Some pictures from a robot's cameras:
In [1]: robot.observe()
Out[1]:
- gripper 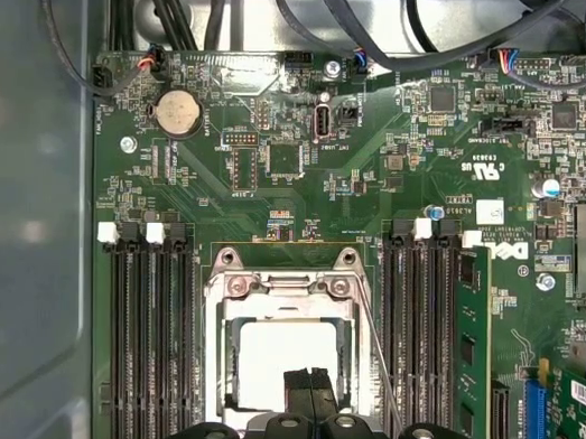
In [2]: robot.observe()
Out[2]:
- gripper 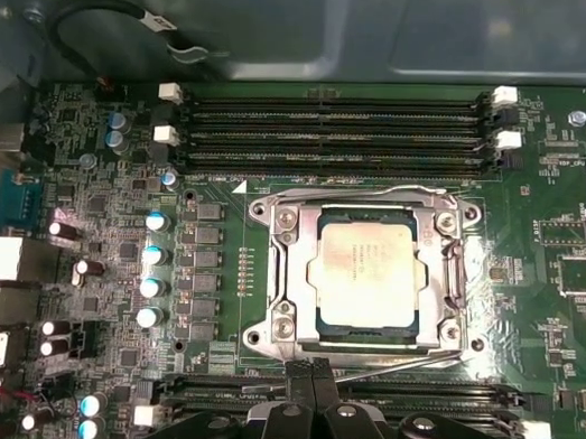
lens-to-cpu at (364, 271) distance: 187 mm
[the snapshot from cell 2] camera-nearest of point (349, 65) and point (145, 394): point (145, 394)
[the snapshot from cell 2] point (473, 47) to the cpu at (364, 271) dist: 104 mm
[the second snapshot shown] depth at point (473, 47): 184 mm
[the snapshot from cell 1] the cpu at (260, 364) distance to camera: 198 mm
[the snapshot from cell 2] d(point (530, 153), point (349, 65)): 92 mm
